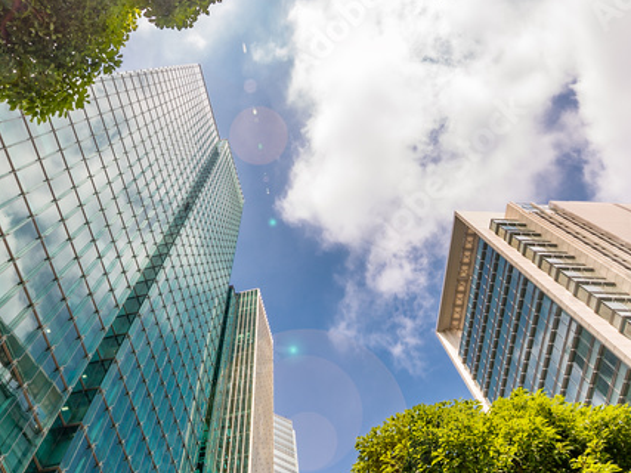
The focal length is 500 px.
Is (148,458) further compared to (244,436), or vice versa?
(244,436)

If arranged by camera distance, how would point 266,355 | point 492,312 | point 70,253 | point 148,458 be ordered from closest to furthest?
point 70,253
point 148,458
point 492,312
point 266,355

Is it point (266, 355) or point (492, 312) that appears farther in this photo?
point (266, 355)

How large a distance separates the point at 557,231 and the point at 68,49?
43.4 metres

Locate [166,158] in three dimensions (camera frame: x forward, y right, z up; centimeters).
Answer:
(3823, -1203, 611)

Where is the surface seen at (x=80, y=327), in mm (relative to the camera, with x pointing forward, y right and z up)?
(19117, -9444, -3562)

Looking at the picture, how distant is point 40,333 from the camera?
16.0 metres

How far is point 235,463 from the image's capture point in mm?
44627

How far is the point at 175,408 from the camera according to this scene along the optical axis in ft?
104

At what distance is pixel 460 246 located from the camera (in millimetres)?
53650

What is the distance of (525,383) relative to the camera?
40185mm

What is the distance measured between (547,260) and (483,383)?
1462 cm

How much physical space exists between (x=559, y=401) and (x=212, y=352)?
4119 cm

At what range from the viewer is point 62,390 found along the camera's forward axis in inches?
660

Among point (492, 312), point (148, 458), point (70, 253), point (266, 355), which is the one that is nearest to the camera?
point (70, 253)

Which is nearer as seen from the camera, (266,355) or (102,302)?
(102,302)

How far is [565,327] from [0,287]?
1342 inches

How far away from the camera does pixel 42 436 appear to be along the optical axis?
14927mm

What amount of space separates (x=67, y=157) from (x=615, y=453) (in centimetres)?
2081

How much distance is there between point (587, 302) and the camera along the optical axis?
34.2 meters

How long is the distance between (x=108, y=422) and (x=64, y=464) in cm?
459

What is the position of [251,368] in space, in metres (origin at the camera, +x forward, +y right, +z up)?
(58.39, -8.01, -15.31)

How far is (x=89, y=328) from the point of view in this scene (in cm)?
2000
